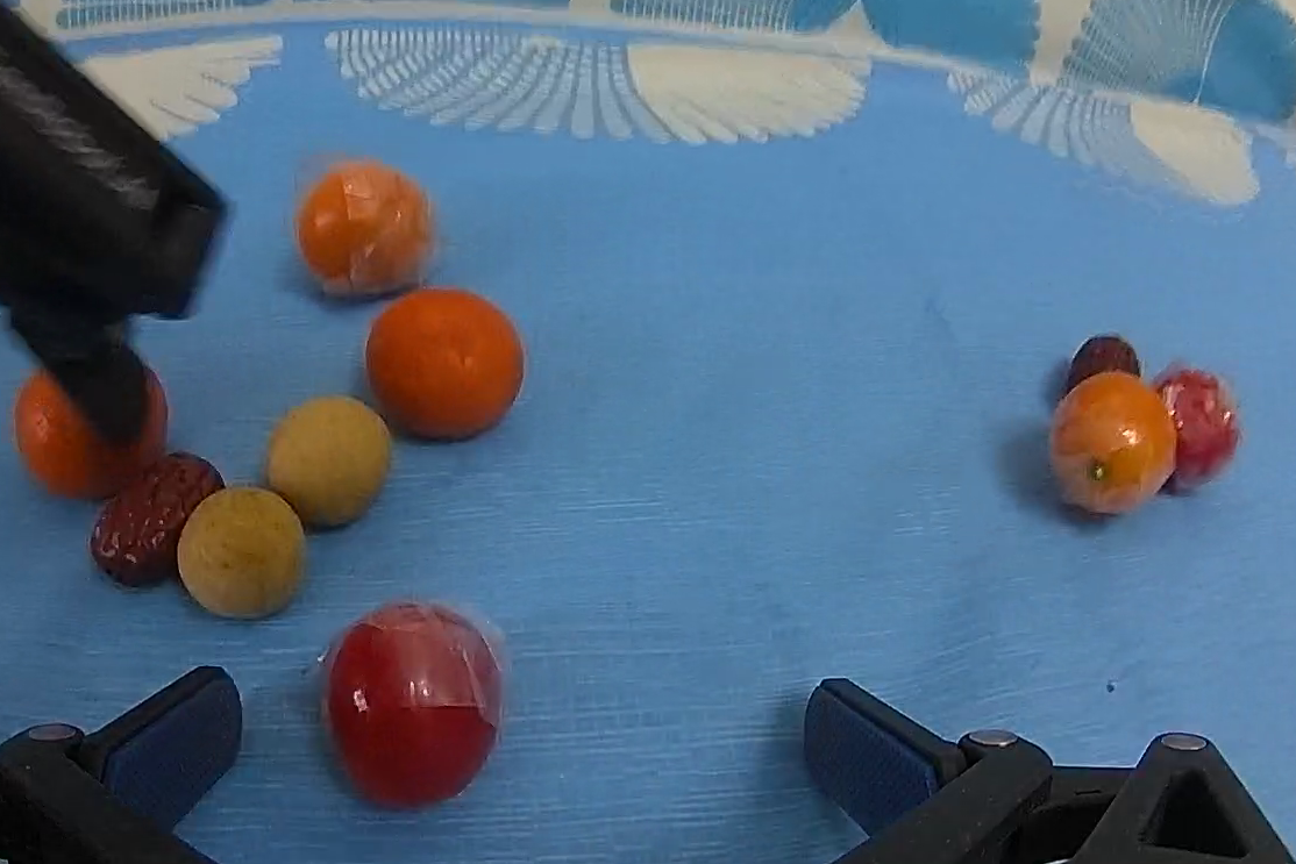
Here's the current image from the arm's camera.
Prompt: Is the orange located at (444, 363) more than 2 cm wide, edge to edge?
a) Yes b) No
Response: a

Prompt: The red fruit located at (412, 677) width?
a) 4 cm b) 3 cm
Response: b

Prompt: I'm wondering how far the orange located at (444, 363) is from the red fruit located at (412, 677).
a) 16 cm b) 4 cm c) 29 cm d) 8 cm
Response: d

